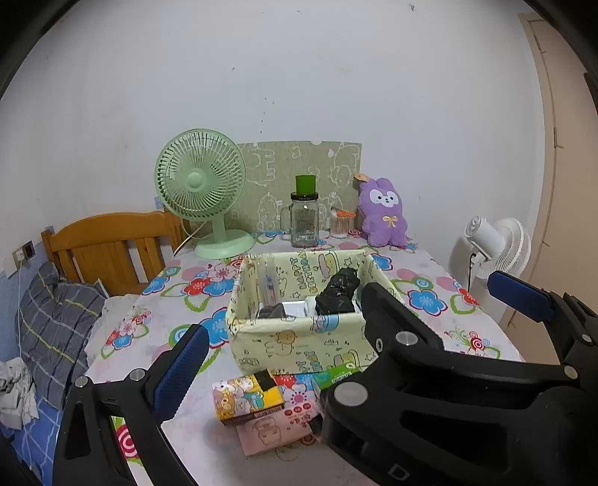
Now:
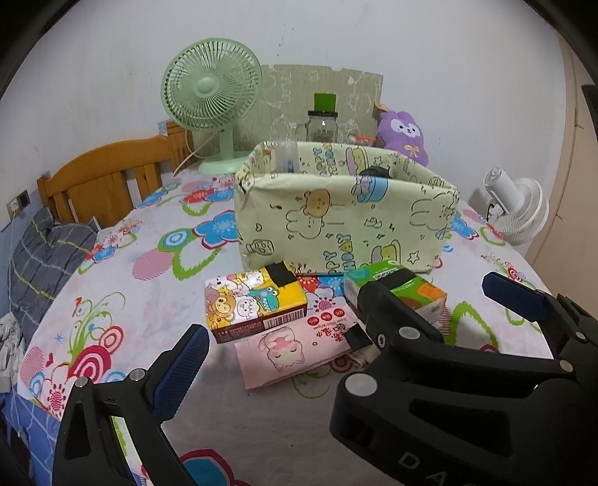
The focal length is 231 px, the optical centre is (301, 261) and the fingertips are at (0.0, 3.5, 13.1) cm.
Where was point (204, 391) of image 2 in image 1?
[217, 456]
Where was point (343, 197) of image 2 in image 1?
[304, 332]
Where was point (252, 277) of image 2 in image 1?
[245, 382]
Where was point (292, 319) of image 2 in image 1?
[274, 412]
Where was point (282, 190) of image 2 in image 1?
[259, 332]
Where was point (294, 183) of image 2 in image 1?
[267, 328]
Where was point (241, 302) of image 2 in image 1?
[238, 402]
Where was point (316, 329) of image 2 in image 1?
[290, 418]
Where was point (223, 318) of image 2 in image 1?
[227, 413]
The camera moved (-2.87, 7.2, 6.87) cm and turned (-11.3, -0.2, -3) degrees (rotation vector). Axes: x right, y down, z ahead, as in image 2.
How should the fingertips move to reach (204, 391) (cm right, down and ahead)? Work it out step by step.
Match in image 1: (217, 456)
Lens distortion: too large to triangulate
Depth ≈ 12.5 cm
Right of the camera ≈ -6.4 cm
Down from the camera ≈ 8.6 cm
Offset = (right, down, depth) − fingertips = (-6.4, 8.6, 12.5) − (0.0, 3.5, 13.1) = (-6.4, 5.1, -0.6) cm
Between the fingers? no
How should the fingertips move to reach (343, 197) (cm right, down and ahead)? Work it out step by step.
Match in image 1: (304, 332)
Lens distortion: small
With the camera's turn undone = (304, 332) rotated by (11.3, 0.2, 3) degrees = (302, 285)
Disparity in y = 285 − 197 = 88 px
Pixels from centre = 285 − 261 = 24 px
Depth = (focal length × move down − pixels from centre × move ahead) / disparity = (231 × 7.2 − 24 × 6.87) / 88 = (1663.2 − 164.88) / 88 = 1498.32 / 88 = 17.0 cm
Right of the camera ≈ 3.2 cm
Down from the camera ≈ -4.9 cm
Offset = (right, down, depth) − fingertips = (3.2, -4.9, 17.0) − (0.0, 3.5, 13.1) = (3.2, -8.4, 3.9) cm
Between the fingers? no
